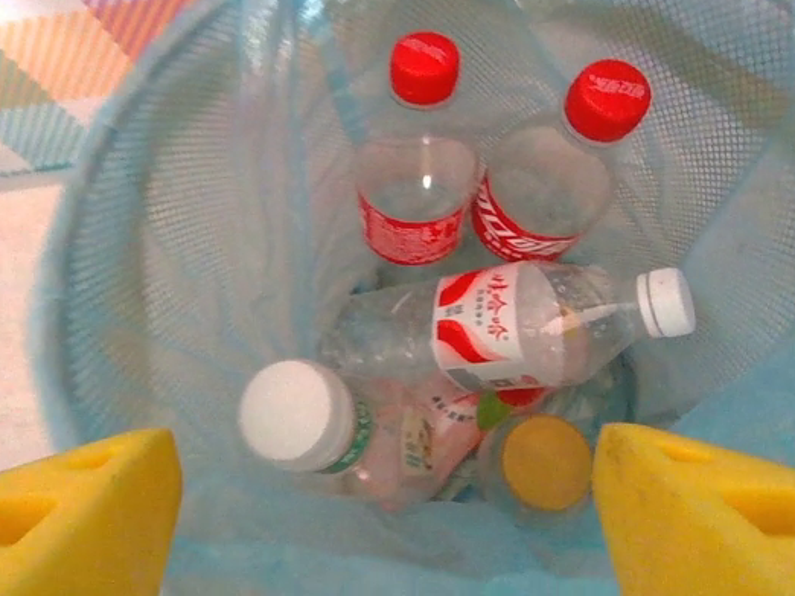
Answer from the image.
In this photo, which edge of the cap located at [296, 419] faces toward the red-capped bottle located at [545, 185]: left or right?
right
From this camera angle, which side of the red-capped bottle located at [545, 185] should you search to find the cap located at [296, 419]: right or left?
left
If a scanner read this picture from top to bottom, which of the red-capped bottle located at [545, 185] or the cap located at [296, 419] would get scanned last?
the cap
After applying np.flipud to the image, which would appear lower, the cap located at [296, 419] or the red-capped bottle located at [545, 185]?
the red-capped bottle
